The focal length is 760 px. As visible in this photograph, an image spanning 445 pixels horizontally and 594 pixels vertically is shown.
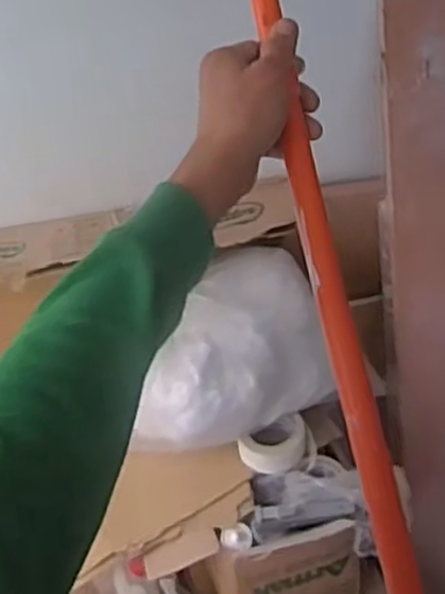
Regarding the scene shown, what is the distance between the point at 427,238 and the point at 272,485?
54.0 centimetres

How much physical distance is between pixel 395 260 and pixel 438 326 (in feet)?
0.55

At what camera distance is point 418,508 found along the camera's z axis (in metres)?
1.63

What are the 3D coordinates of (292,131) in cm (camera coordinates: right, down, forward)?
(4.7, -11.2, 50.7)

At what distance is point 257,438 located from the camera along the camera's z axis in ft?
4.34

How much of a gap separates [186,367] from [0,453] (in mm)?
807

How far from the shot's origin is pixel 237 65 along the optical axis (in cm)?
48.2

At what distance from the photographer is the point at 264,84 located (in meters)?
0.48

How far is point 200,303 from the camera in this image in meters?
1.25

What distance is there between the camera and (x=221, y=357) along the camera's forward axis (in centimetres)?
121.1

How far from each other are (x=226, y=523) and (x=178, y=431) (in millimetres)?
181

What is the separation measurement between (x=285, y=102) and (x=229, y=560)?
96.6cm

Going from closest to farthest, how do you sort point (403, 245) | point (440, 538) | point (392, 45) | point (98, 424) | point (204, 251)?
point (98, 424), point (204, 251), point (392, 45), point (403, 245), point (440, 538)

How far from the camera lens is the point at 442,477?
5.361 feet

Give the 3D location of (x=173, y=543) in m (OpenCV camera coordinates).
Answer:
(-0.078, 0.377, 1.238)

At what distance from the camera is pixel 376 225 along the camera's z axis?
1.49 m

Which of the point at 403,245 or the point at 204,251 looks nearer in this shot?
the point at 204,251

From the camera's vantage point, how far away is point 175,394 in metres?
1.15

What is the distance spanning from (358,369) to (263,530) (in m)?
0.85

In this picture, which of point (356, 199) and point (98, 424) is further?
point (356, 199)

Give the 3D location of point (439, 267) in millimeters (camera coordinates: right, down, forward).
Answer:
(416, -62, 1496)

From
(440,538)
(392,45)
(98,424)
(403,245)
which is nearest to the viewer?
(98,424)
